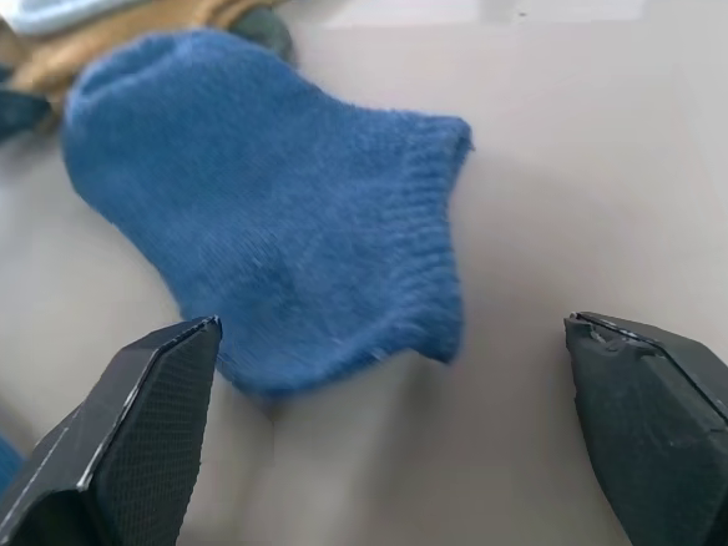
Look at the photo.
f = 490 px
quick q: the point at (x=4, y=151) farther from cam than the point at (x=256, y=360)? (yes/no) yes
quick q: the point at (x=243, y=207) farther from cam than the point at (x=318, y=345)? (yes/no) yes
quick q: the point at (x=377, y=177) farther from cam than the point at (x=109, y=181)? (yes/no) no
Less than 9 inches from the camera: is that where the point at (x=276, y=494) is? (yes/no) yes
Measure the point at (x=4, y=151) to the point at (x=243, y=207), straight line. approx. 6.1 inches
